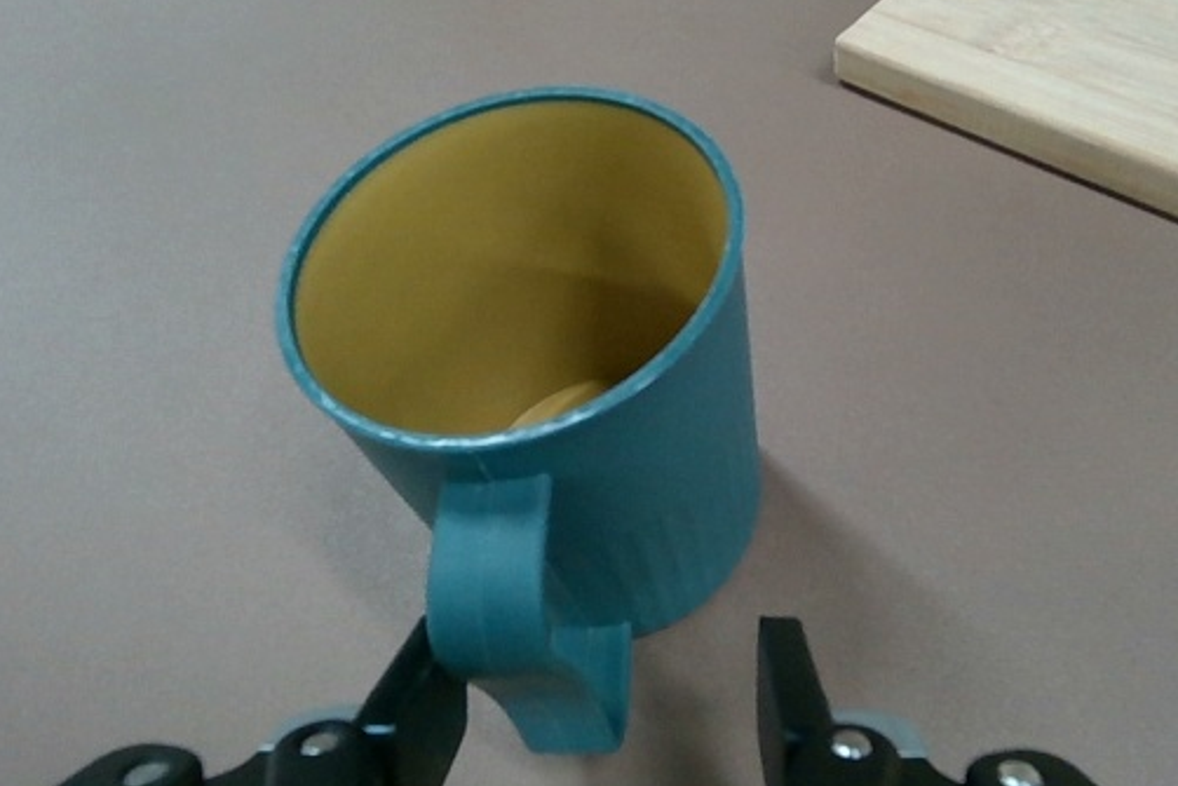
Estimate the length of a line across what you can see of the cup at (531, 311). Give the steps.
Physical size ~ 12.0 cm
Edges: (432, 117), (686, 614)
Size in the image = sqrt((686 - 432)**2 + (614 - 117)**2) = 558 px
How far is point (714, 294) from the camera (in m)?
0.14
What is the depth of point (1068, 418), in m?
0.23
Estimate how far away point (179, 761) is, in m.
0.11
